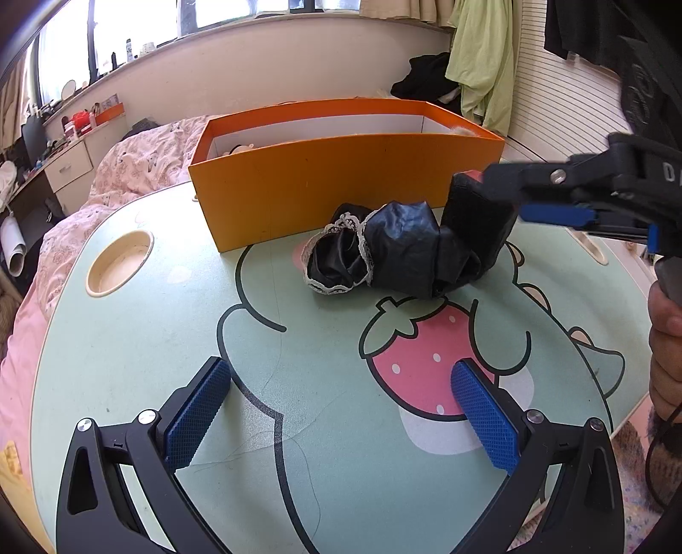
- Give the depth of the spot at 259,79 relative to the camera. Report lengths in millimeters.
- 968 mm
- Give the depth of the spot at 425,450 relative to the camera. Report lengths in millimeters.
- 88 mm
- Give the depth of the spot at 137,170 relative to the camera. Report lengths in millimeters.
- 601 mm
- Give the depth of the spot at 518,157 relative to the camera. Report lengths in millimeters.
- 789 mm
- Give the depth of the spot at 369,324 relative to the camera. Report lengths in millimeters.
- 129 mm
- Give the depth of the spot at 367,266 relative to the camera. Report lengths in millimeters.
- 123 mm
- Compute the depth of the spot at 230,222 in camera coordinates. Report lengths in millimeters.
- 147 mm
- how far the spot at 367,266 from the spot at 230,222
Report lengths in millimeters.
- 88 mm
